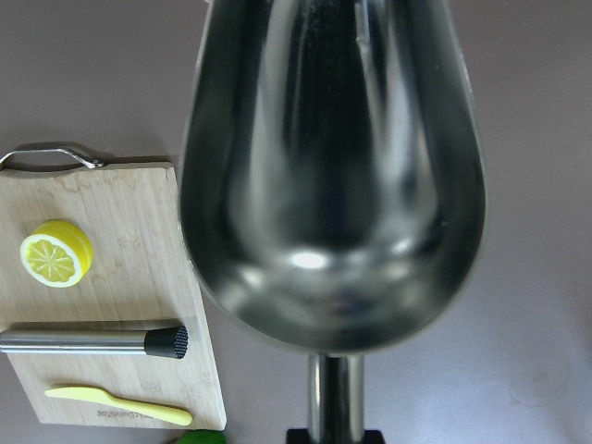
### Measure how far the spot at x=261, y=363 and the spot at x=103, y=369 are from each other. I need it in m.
about 0.176 m

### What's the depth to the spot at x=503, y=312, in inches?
about 16.3 in

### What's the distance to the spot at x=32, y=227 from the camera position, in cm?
about 40.1 cm

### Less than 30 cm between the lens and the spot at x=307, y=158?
yes

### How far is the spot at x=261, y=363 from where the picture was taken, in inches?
about 18.6 in

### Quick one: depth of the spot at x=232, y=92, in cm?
about 15.1 cm

